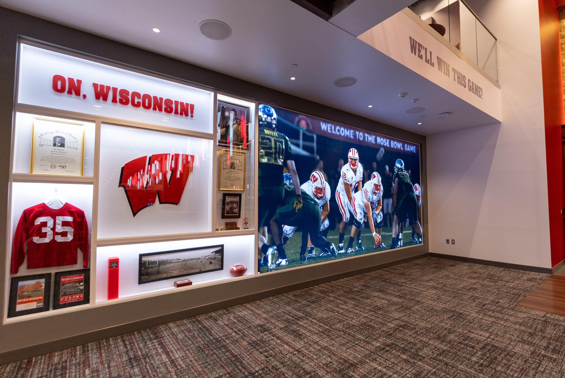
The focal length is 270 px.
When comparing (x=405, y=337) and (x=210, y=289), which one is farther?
(x=210, y=289)

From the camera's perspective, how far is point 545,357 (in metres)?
2.42

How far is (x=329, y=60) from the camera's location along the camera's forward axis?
330cm

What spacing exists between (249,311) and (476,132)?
6.31 meters

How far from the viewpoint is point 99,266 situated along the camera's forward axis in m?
2.83

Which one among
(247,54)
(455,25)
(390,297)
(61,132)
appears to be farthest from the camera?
(455,25)

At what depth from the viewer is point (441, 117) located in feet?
18.2

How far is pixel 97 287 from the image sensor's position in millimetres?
2803

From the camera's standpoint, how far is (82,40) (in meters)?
2.76

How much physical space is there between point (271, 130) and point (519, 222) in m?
5.50

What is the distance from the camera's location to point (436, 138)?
703cm

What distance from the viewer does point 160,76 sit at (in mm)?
3246

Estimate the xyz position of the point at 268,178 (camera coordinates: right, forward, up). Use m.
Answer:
(-0.20, 4.13, 0.16)

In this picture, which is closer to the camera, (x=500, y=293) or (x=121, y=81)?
(x=121, y=81)

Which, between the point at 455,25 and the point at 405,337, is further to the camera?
the point at 455,25

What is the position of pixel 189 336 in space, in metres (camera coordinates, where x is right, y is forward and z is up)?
(-0.94, 2.79, -1.50)

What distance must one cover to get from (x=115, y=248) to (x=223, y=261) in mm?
1286

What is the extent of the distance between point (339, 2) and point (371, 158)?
3789 millimetres

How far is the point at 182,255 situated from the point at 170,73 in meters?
2.20

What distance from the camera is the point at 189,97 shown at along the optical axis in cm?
349

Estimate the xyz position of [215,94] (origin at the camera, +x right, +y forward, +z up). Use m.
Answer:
(-0.89, 3.64, 1.25)

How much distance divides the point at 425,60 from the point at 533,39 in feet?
12.2

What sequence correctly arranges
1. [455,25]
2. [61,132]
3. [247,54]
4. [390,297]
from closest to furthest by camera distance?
[61,132] → [247,54] → [390,297] → [455,25]
